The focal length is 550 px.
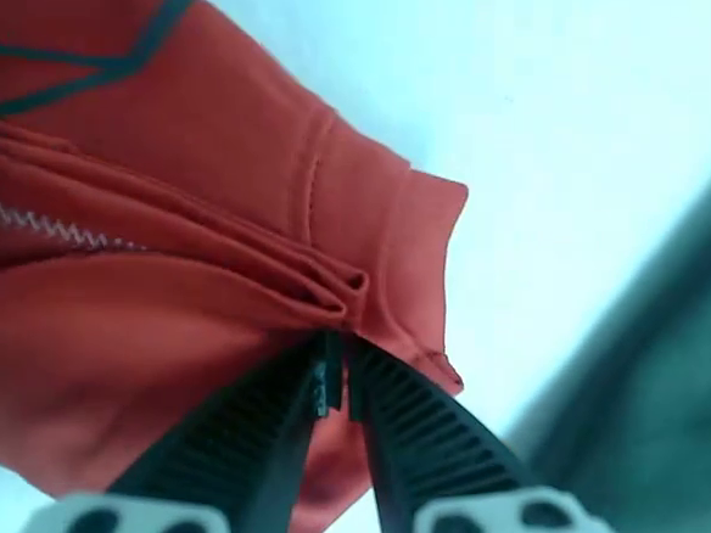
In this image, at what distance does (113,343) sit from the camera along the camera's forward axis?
122 millimetres

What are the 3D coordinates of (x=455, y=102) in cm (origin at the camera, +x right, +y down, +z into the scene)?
(2.3, -3.7, 12.4)

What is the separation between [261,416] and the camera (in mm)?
101

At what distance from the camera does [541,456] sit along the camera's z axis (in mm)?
148

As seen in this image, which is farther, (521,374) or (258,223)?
(521,374)

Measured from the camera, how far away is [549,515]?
0.249 ft

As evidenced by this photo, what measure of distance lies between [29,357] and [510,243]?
4.41 inches

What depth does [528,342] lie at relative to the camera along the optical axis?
142 millimetres

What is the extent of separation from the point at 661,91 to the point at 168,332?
4.85 inches

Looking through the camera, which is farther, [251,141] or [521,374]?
[521,374]

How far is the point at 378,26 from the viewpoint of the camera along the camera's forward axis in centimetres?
11.9

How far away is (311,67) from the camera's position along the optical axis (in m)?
0.121

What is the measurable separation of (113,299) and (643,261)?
0.125 metres

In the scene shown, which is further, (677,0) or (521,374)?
(521,374)

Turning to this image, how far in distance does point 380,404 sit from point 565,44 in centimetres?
8.7

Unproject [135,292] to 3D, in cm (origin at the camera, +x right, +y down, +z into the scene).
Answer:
(-4.8, 0.6, 12.1)

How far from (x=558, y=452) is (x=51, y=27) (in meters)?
0.152

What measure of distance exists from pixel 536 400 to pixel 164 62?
12.1cm

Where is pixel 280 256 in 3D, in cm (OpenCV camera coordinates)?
(-1.6, -0.2, 12.1)

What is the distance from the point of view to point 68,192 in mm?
115

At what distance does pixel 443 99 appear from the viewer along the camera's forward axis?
123 mm
